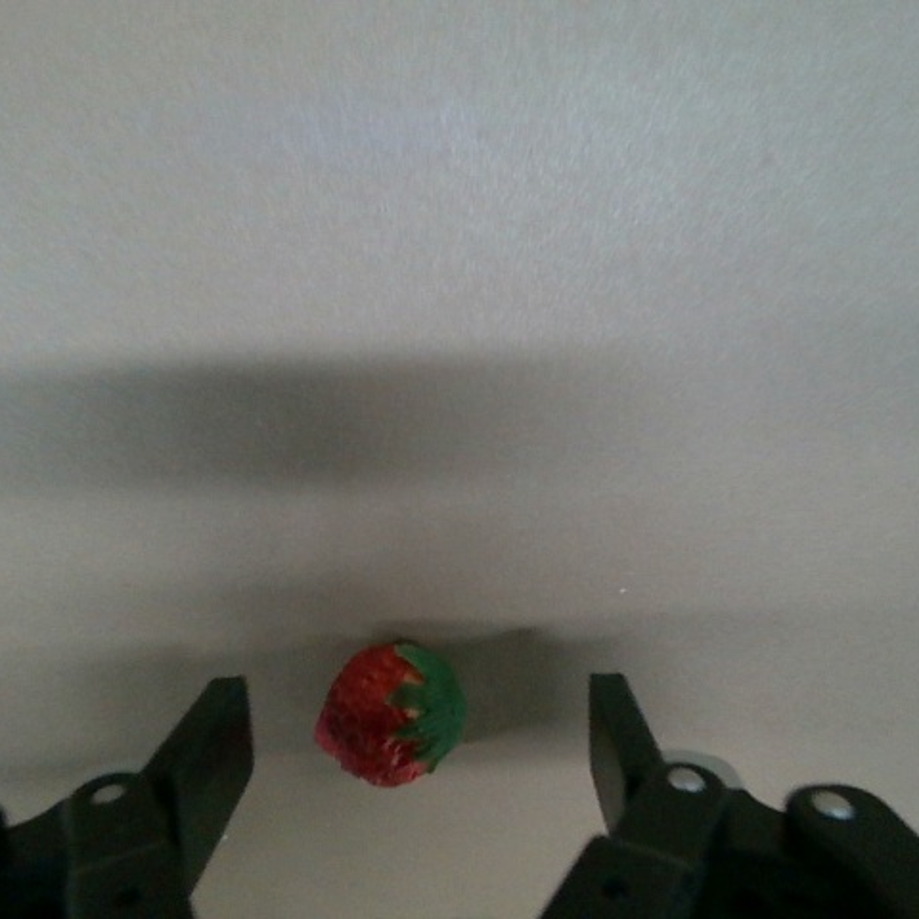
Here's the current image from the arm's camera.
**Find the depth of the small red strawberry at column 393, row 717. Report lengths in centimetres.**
The small red strawberry at column 393, row 717 sits about 15.6 centimetres away.

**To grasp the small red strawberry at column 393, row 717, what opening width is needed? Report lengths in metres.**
0.029 metres or so.

